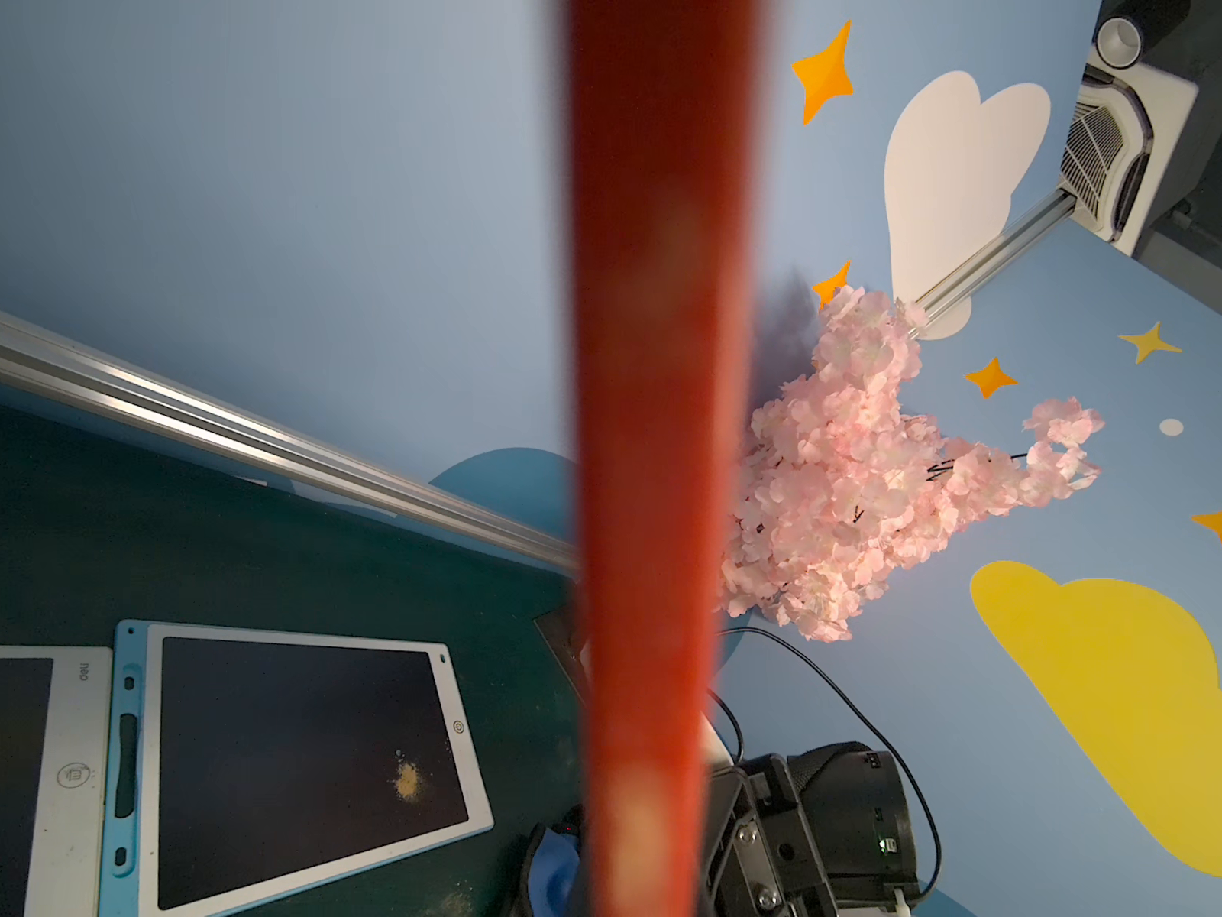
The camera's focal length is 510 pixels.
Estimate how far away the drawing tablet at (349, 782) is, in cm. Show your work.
Physical span ~ 27.2 cm
Edges: (108, 768), (483, 791)
Span in the image = sqrt((483 - 108)**2 + (791 - 768)**2) = 376 px
Depth = focal length * physical span / span in the image = 510 * 27.2 / 376 = 36.9 cm
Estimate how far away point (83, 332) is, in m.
0.358
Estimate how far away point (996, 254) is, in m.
0.703
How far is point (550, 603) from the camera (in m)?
0.764
